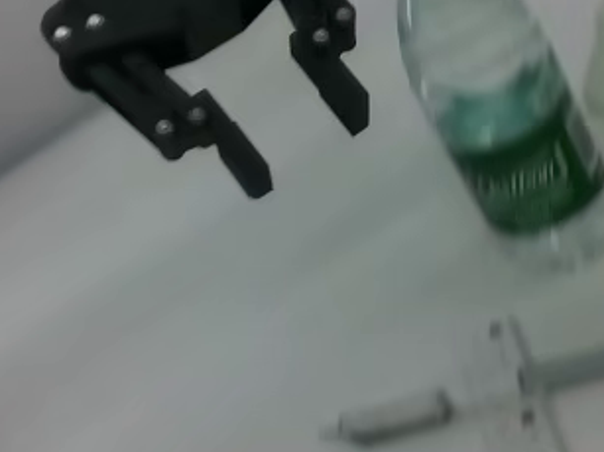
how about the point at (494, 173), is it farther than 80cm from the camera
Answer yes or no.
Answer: no
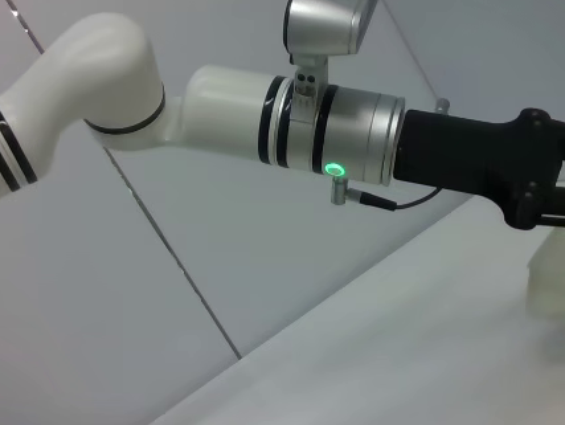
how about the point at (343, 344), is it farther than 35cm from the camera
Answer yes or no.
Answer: yes
